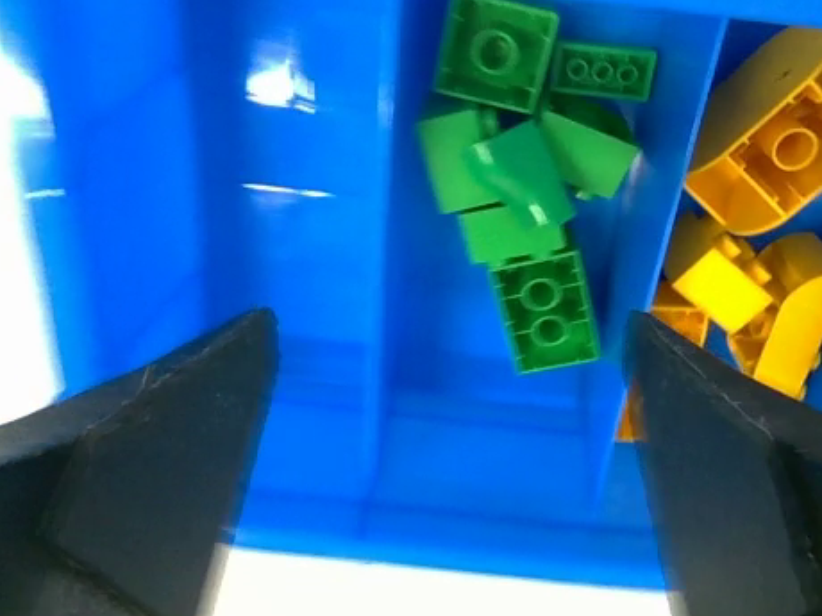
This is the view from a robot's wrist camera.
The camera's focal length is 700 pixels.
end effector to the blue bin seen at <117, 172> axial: 6.7 cm
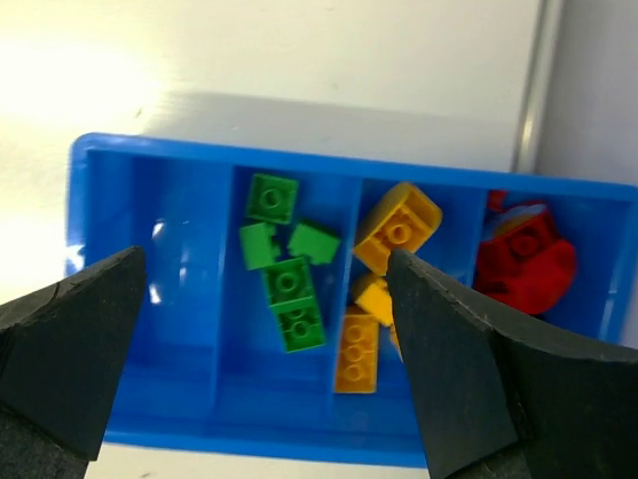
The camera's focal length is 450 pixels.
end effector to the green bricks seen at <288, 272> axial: 8.8 cm
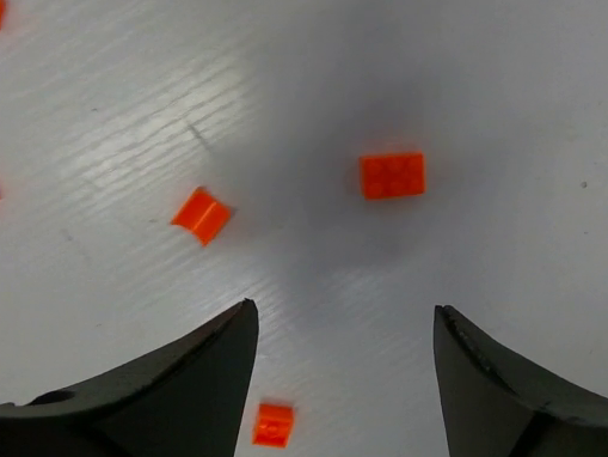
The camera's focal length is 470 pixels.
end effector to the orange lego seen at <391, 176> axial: 6.0 cm
